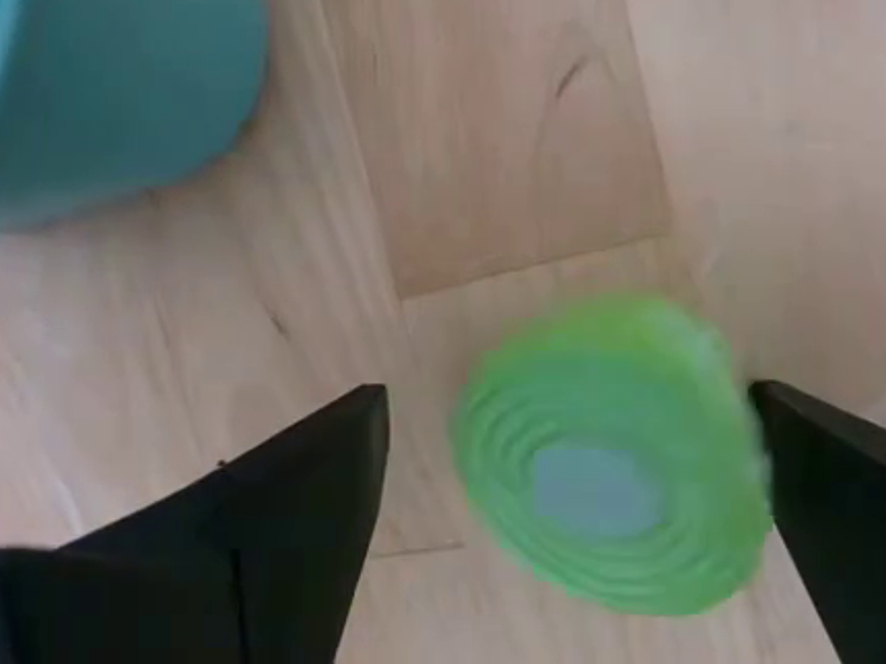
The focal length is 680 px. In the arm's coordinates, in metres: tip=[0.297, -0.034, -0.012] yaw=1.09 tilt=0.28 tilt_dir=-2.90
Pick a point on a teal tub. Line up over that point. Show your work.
Teal tub: pixel (54, 42)
Going straight down, the gripper lands at: (571, 411)
Error right in the picture ~ -0.045 m
Error up in the picture ~ 0.049 m
Picture right, in the arm's axes = (cos(yaw), sin(yaw)) = (cos(1.09), sin(1.09)) = (0.462, 0.887)
Picture up, in the arm's axes = (-sin(yaw), cos(yaw)) = (-0.887, 0.462)
Move = error right * picture right + error up * picture up = -0.045 * (0.462, 0.887) + 0.049 * (-0.887, 0.462) = (-0.064, -0.017) m
Target = tip + move = (0.297, -0.034) + (-0.064, -0.017) = (0.233, -0.051) m
Distance to move = sqrt((-0.064)**2 + (-0.017)**2) = 0.066 m
Lined up to begin with (within 0.02 m)? 0.066 >= 0.02, so no
